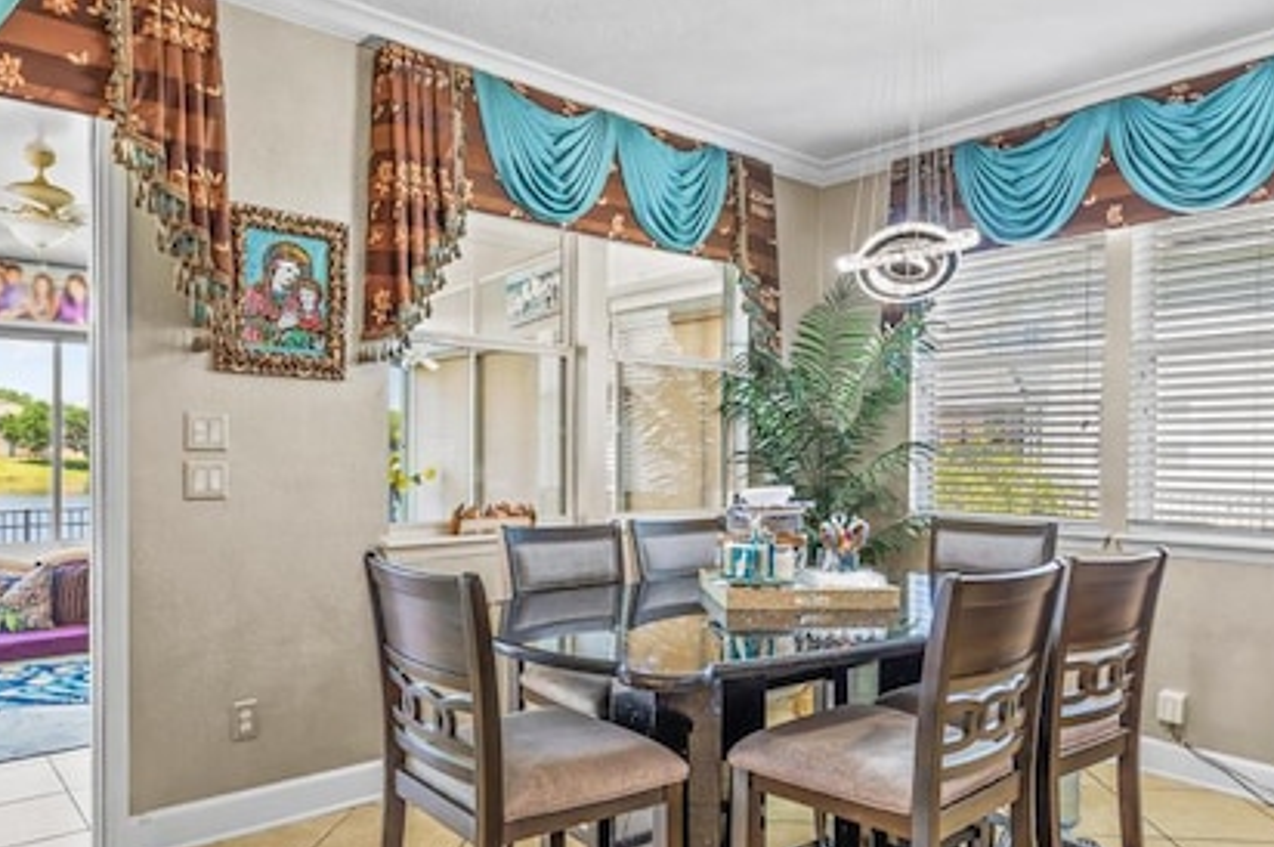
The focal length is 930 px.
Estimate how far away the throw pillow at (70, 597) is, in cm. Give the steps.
Opposite edges: (71, 560), (70, 626)
Real span ≈ 41.0 cm
Span in the image = √((71 - 70)² + (626 - 560)²) = 66 px
Distance = focal length × real span / span in the image = 930 × 41.0 / 66 = 577.7 cm
